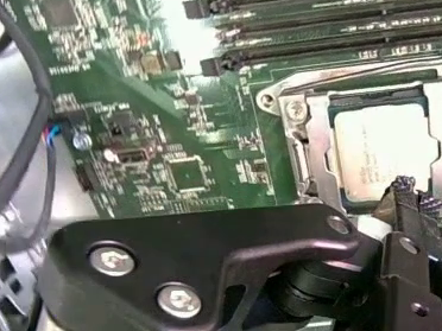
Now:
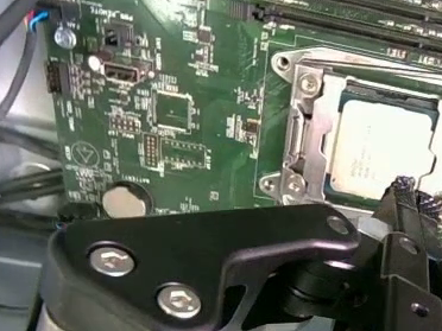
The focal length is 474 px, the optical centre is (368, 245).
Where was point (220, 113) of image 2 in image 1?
[228, 163]
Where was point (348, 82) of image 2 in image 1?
[331, 97]
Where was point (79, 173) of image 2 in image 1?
hidden
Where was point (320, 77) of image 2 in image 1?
[303, 102]
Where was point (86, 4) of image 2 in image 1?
[89, 106]
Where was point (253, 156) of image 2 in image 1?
[270, 192]
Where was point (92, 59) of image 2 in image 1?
[106, 153]
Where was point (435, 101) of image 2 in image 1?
[420, 87]
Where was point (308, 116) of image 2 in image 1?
[305, 141]
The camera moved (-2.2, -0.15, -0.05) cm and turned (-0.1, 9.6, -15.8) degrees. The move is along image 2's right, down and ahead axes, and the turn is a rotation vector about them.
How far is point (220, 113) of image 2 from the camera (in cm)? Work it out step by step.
In image 1: (228, 163)
Lens distortion: small
Corrected for the turn = (228, 163) rotated by (0.1, -9.6, 15.8) degrees = (168, 108)
Parallax in x = 168 − 220 = -52 px
Pixels from centre = 168 − 368 = -200 px
Depth = (focal length × move right − pixels from centre × move ahead) ÷ parallax = (474 × (-2.2) − (-200) × (-0.05)) ÷ (-52) = (-1042.8 − 10) ÷ (-52) = -1052.8 ÷ (-52) = 20.2 cm
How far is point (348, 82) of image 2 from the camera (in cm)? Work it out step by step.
In image 1: (331, 97)
Lens distortion: small
Corrected for the turn = (331, 97) rotated by (0.1, -9.6, 15.8) degrees = (294, 78)
Parallax in x = 294 − 348 = -54 px
Pixels from centre = 294 − 368 = -74 px
Depth = (focal length × move right − pixels from centre × move ahead) ÷ parallax = (474 × (-2.2) − (-74) × (-0.05)) ÷ (-54) = (-1042.8 − 3.7) ÷ (-54) = -1046.5 ÷ (-54) = 19.4 cm
